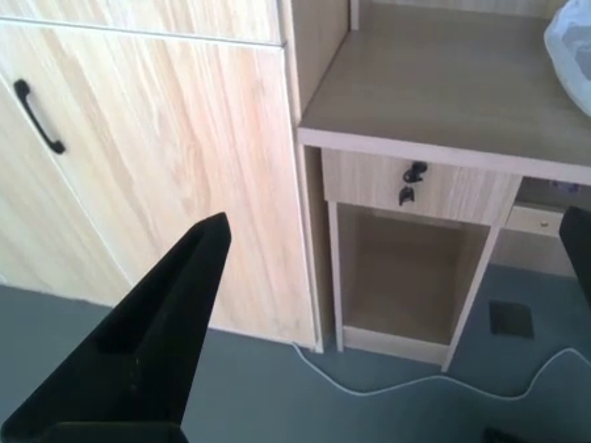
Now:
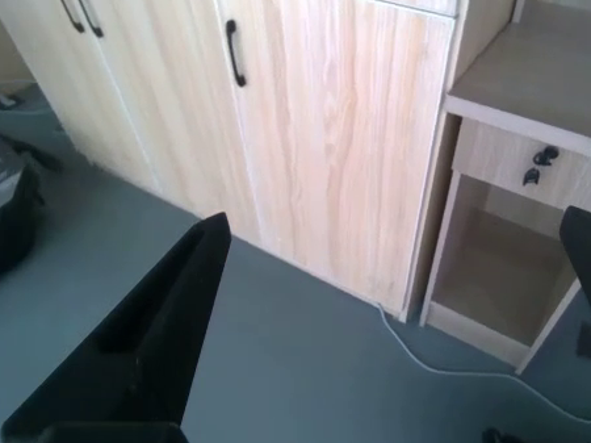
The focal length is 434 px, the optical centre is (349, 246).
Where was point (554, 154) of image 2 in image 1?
[423, 169]
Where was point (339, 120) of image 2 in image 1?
[188, 172]
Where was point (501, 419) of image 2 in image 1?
[438, 424]
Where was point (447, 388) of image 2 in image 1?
[380, 409]
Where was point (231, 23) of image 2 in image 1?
[21, 83]
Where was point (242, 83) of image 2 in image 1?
[60, 150]
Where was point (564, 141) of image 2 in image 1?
[429, 155]
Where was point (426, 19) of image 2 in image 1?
[251, 51]
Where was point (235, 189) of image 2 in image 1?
[96, 263]
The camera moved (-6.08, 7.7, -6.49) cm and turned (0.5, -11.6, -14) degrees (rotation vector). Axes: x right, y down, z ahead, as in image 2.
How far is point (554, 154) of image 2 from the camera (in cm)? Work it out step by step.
Same point in image 1: (423, 169)
Lens distortion: small
Corrected for the turn = (423, 169) rotated by (-0.5, 11.6, 14) degrees = (534, 201)
Shift in y = 201 - 154 = 47 px
Pixels from centre = 201 - 246 = -45 px
Depth = (focal length · move down - pixels from centre · move ahead) / shift = (434 · 7.7 - (-45) · (-6.49)) / 47 = (3341.8 - 292.05) / 47 = 3049.75 / 47 = 64.9 cm
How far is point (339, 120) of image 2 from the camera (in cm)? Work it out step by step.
Same point in image 1: (188, 172)
Lens distortion: small
Corrected for the turn = (188, 172) rotated by (-0.5, 11.6, 14) degrees = (302, 155)
Shift in x = 302 - 339 = -37 px
Pixels from centre = 302 - 349 = -47 px
Depth = (focal length · move right - pixels from centre · move ahead) / shift = (434 · (-6.08) - (-47) · (-6.49)) / (-37) = (-2638.72 - 305.03) / (-37) = -2943.75 / (-37) = 79.6 cm
